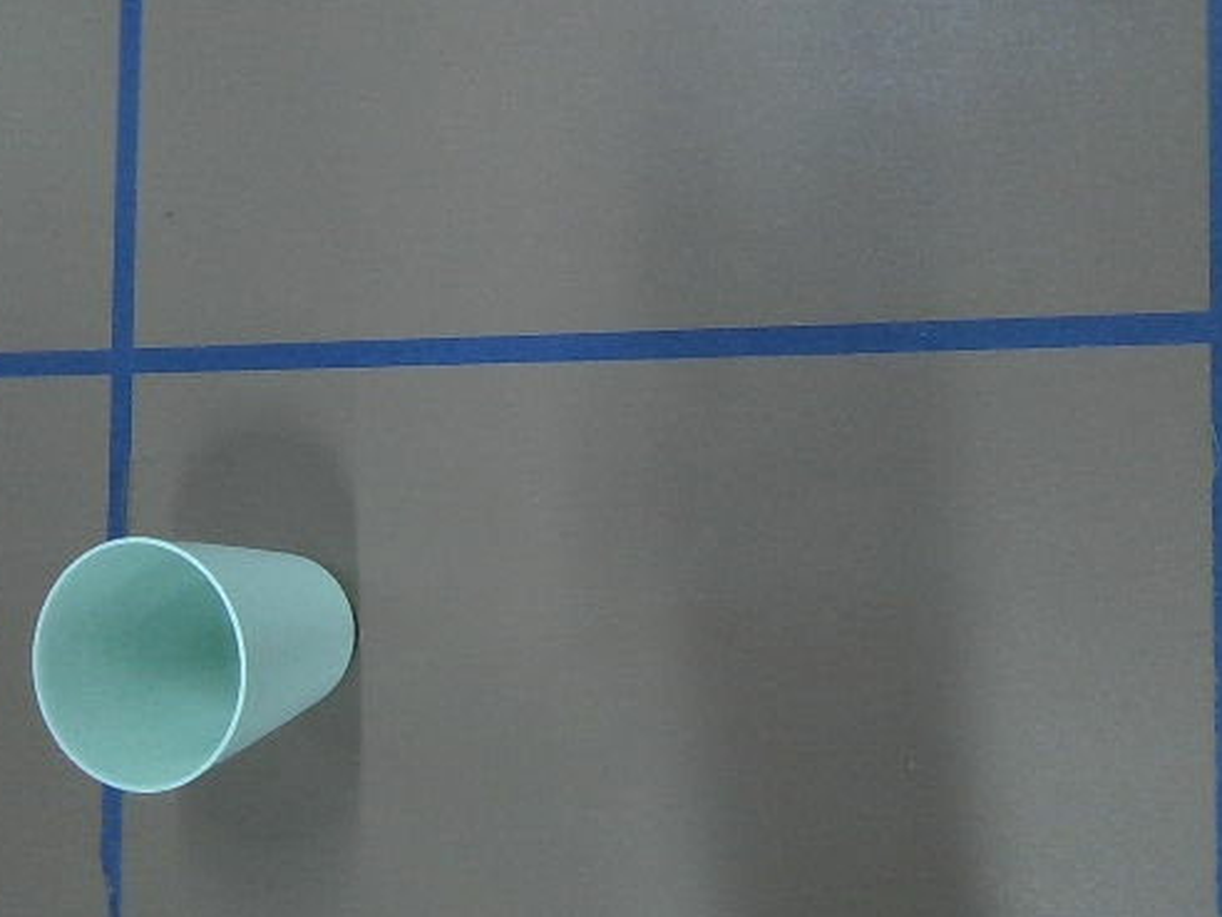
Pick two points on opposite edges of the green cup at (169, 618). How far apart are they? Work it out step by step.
Actual span: about 7.5 cm
Edge pixels: (121, 539), (247, 744)
Span in the image = sqrt((247 - 121)^2 + (744 - 539)^2) = 241 px
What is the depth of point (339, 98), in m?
0.43
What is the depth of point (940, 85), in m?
0.38
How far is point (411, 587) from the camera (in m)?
0.42
